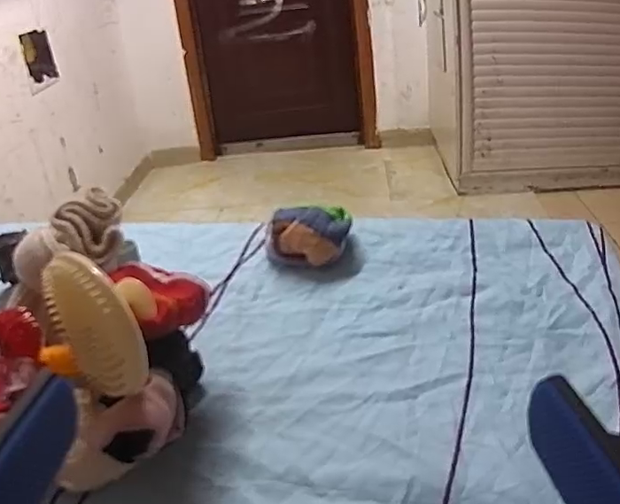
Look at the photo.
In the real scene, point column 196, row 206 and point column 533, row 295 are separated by 207.4 cm, point to point.
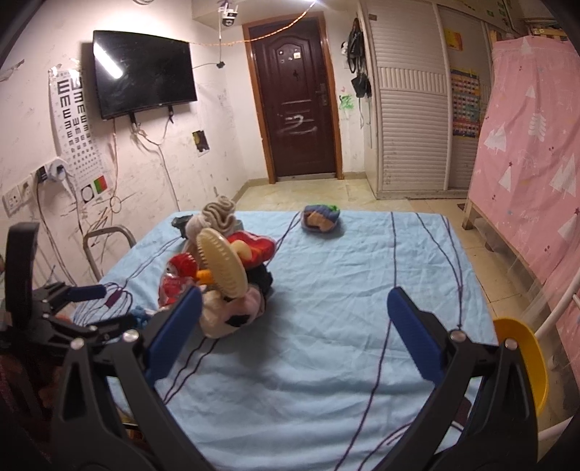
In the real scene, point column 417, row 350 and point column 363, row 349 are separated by 11.3 cm, point to point.
